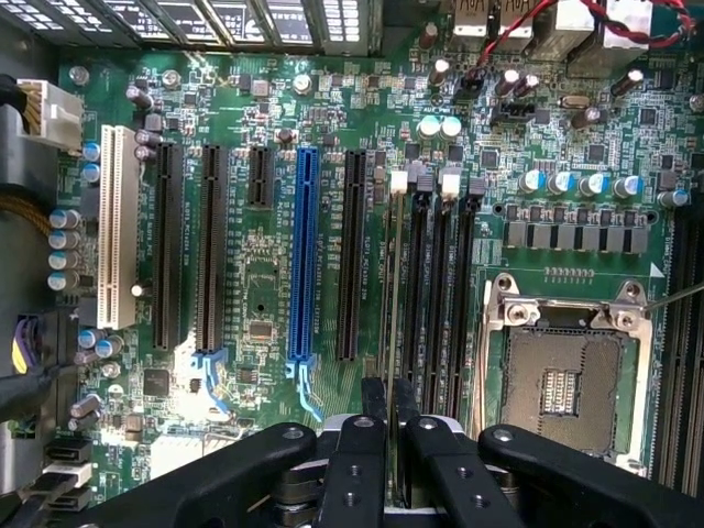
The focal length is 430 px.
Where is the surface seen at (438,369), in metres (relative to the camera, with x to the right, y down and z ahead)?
(0.038, 0.044, 0.189)

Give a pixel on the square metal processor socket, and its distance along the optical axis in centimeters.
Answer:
(562,380), 19.1 centimeters

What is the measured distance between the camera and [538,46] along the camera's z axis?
17.3 cm

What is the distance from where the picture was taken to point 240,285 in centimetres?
19.3

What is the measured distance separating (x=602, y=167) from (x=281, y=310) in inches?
6.04

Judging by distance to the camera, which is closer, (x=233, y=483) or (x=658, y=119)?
(x=233, y=483)

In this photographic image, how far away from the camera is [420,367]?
19.1 centimetres

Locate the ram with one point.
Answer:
[395, 298]

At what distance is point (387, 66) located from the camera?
0.19m

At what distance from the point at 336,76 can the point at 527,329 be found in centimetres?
13.8

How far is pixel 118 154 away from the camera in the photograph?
0.579 ft

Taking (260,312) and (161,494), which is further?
(260,312)

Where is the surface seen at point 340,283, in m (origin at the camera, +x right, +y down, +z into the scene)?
(-0.005, 0.006, 0.186)

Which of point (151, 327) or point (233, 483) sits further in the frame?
point (151, 327)

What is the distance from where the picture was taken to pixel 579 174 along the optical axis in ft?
0.61

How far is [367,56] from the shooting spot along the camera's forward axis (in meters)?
0.19

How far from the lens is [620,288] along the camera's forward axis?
0.19 m

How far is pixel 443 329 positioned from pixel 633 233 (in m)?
0.09

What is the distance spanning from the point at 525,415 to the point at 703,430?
0.08 metres
